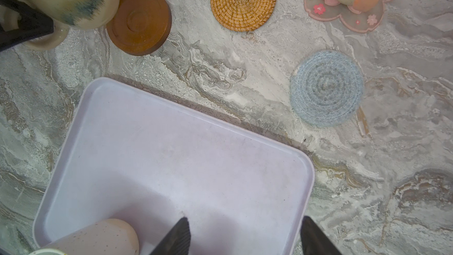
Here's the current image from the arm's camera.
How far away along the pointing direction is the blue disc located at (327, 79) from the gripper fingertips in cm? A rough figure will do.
around 20cm
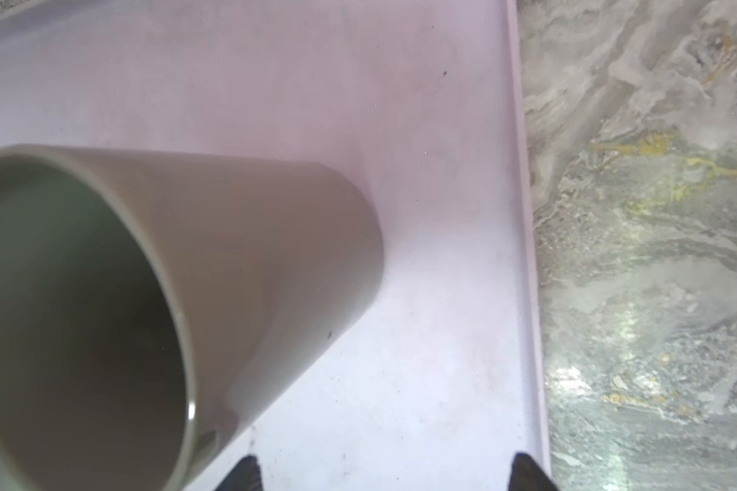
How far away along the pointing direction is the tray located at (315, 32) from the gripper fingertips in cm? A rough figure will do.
around 13cm
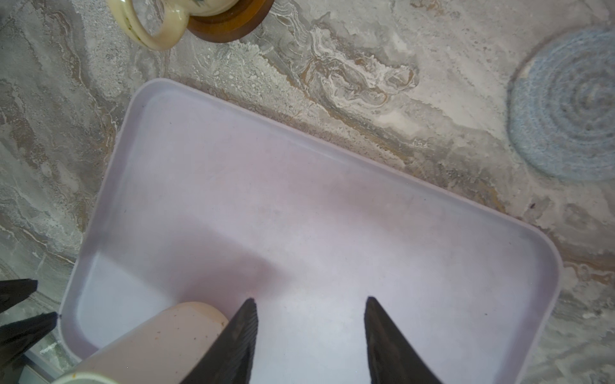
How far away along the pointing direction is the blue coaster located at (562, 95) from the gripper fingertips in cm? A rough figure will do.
around 11cm
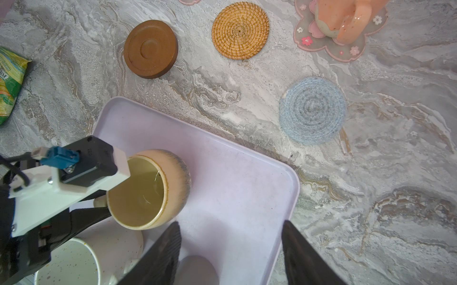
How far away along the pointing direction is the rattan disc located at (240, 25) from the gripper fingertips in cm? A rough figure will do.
around 30cm
